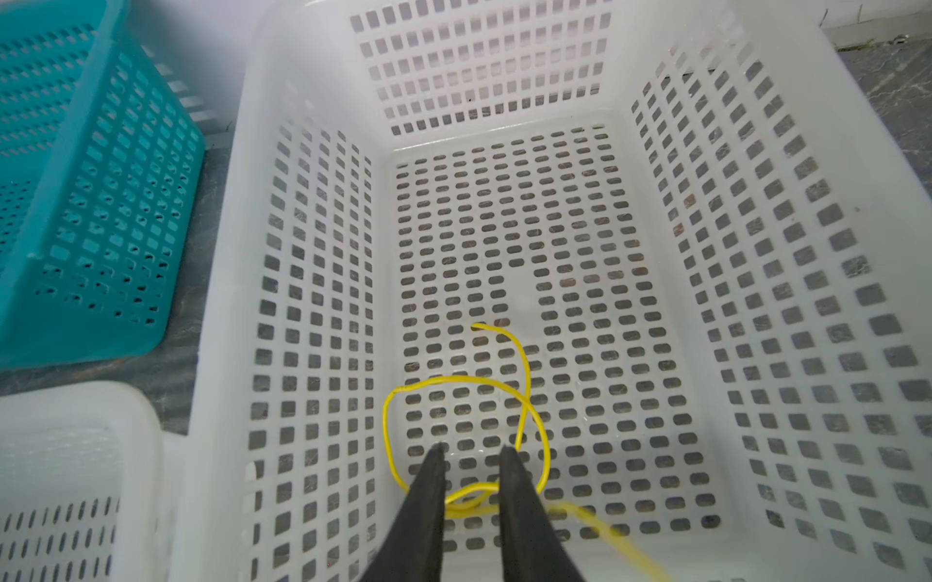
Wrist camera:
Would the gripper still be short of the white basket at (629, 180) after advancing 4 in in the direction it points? yes
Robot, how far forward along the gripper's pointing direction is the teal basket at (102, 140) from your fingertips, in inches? Looks like 6.4 in.
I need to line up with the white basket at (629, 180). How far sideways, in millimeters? Estimate: 116 mm right.
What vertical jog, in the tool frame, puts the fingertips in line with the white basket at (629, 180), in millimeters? Go 42 mm up.
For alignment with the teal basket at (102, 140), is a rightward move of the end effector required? no
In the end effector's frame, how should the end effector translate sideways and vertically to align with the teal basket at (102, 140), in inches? Shift 9.1 in left and 2.7 in up.
